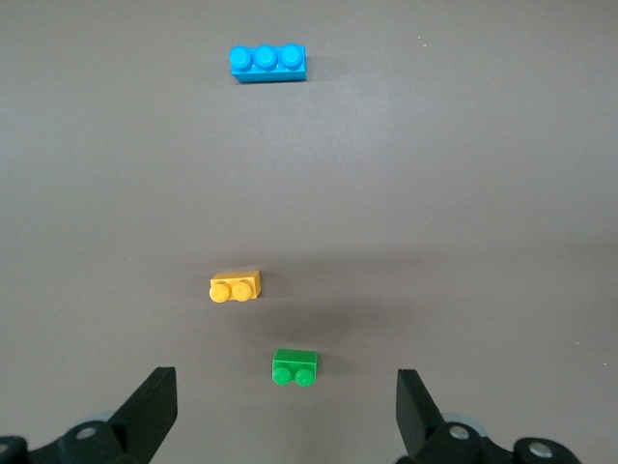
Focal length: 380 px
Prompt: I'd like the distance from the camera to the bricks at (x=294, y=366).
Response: Roughly 53.6 centimetres.

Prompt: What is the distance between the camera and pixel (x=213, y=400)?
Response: Roughly 59.6 centimetres.

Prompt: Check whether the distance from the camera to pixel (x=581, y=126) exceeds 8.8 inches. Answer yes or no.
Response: Yes.

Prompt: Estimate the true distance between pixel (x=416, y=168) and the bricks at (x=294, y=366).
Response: Roughly 32.9 centimetres.

